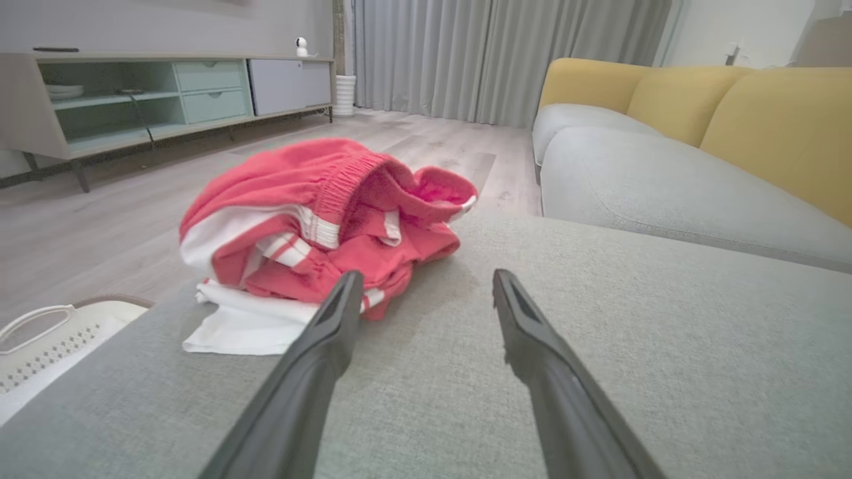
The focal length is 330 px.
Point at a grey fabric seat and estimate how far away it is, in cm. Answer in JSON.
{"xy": [631, 181], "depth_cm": 69.1}
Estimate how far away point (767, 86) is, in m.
1.030
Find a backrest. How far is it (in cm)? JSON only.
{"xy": [779, 130], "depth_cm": 92.9}
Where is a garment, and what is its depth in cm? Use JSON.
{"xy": [321, 211], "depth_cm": 18.9}
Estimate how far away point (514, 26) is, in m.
3.112
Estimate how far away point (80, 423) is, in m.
0.171
